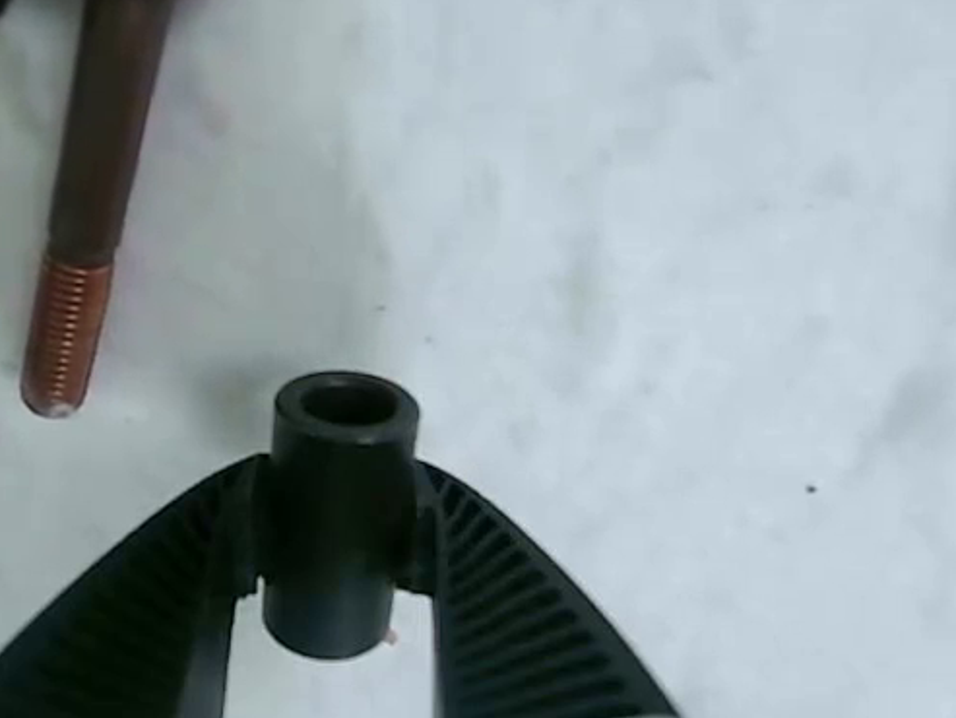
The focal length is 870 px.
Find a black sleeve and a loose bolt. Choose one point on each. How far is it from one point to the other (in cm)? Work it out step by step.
Black sleeve: at (342, 447), depth ~ 11.2 cm
Loose bolt: at (105, 163), depth ~ 11.5 cm
Difference in the image plane ~ 4.8 cm
Depth difference = 11.5 - 11.2 = 0.3 cm
Distance = sqrt(difference in the image plane**2 + depth difference**2) = sqrt(4.8**2 + 0.3**2) = 4.8 cm
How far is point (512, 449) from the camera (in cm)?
14.5
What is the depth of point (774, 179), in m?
0.13
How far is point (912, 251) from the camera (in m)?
0.13
